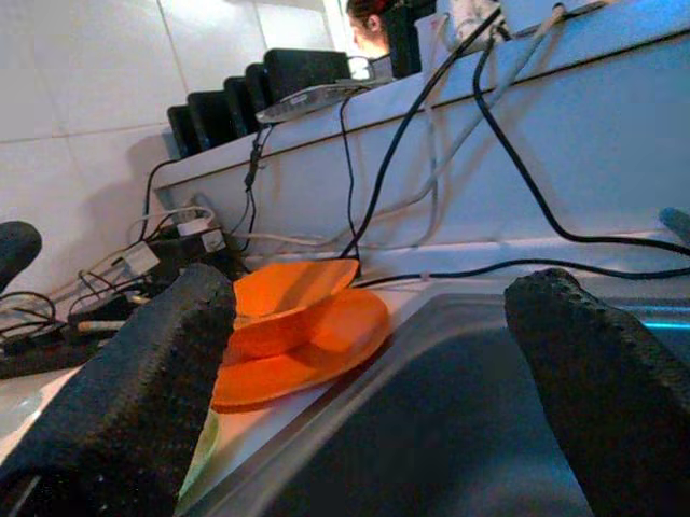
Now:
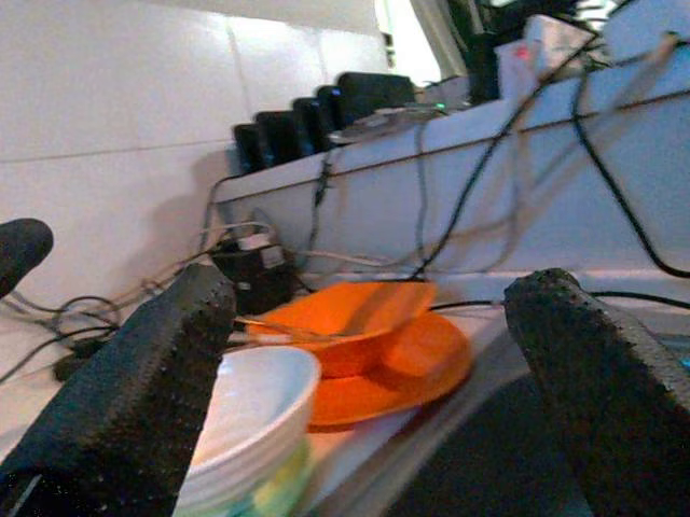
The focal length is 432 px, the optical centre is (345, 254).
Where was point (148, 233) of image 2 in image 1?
[84, 222]
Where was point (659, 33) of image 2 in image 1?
[547, 6]
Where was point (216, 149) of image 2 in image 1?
[152, 133]
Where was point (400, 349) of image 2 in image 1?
[324, 326]
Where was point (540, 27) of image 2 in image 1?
[448, 0]
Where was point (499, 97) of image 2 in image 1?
[419, 71]
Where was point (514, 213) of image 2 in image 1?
[435, 188]
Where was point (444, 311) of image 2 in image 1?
[375, 287]
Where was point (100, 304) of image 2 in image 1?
[34, 299]
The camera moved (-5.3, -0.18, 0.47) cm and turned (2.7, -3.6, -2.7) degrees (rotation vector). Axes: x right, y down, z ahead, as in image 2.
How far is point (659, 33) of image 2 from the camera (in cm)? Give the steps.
Match in image 1: (547, 6)
Lens distortion: small
Without the rotation = (547, 6) rotated by (-2.7, 3.6, 2.7) degrees = (587, 35)
Disparity in x = 587 - 659 = -72 px
Pixels from centre = 587 - 345 = 242 px
Depth = (focal length × move right - pixels from centre × move ahead) / disparity = (432 × (-5.3) - 242 × 0.47) / (-72) = (-2289.6 - 113.74) / (-72) = -2403.34 / (-72) = 33.4 cm
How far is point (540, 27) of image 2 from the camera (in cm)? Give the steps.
Match in image 1: (448, 0)
Lens distortion: small
Without the rotation = (448, 0) rotated by (-2.7, 3.6, 2.7) degrees = (485, 28)
Disparity in x = 485 - 540 = -55 px
Pixels from centre = 485 - 345 = 140 px
Depth = (focal length × move right - pixels from centre × move ahead) / disparity = (432 × (-5.3) - 140 × 0.47) / (-55) = (-2289.6 - 65.8) / (-55) = -2355.4 / (-55) = 42.8 cm
